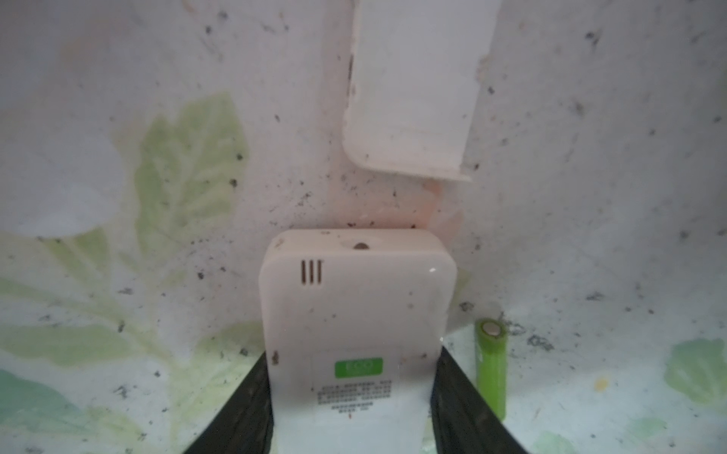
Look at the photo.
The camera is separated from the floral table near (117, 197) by 7.6cm.
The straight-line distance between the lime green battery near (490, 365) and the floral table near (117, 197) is 13.6cm.
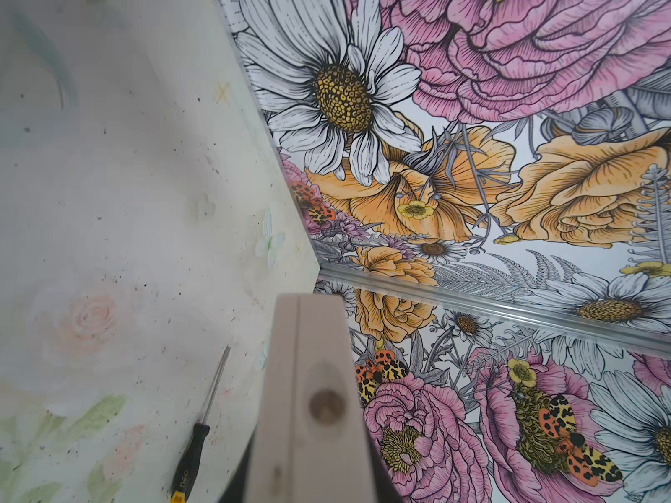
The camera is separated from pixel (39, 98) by 16.8cm.
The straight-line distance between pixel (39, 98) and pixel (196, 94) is 14.9cm.
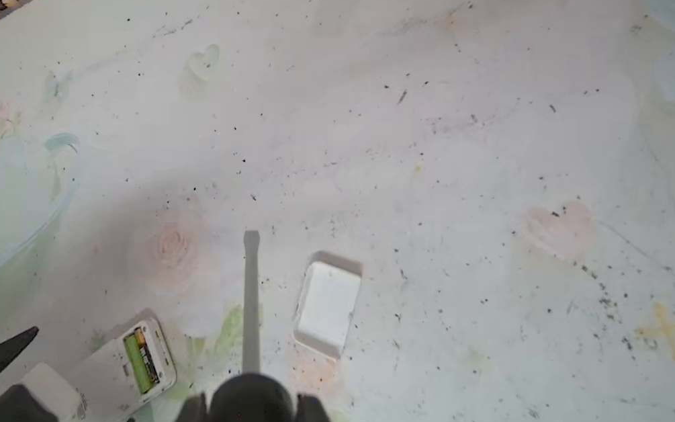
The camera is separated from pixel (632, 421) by 28.0cm.
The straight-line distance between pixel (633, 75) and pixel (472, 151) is 9.5cm.
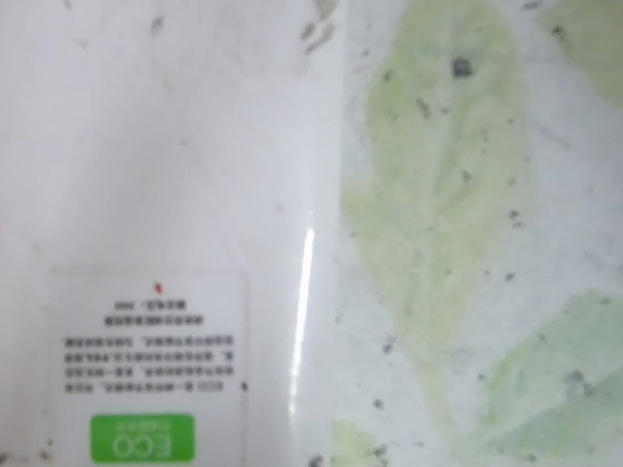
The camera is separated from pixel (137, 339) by 7.7cm.
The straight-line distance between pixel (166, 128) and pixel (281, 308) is 3.1cm.
